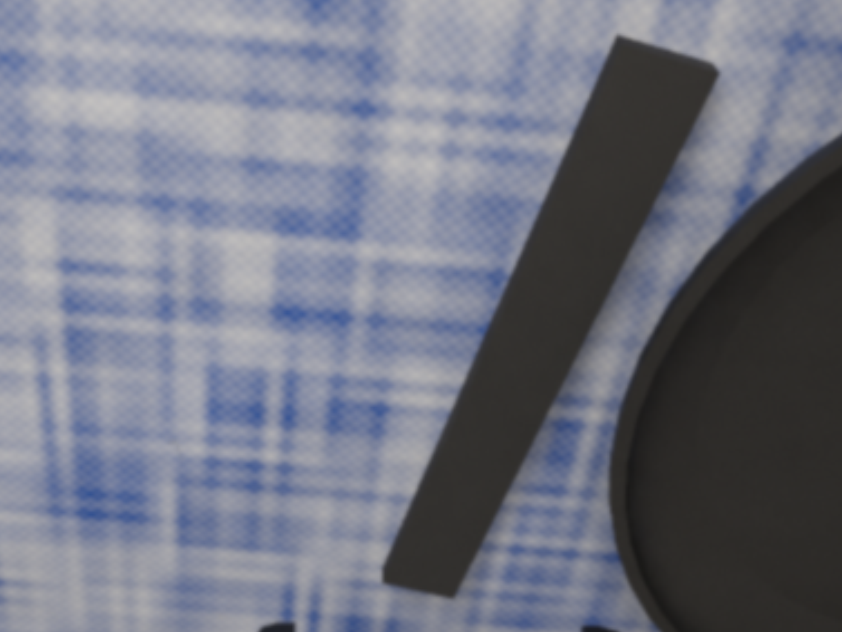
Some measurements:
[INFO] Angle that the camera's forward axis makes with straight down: 35 degrees
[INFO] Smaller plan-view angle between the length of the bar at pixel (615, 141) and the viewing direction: 20 degrees
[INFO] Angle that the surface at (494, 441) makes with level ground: 0 degrees
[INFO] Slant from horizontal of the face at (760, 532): 0 degrees
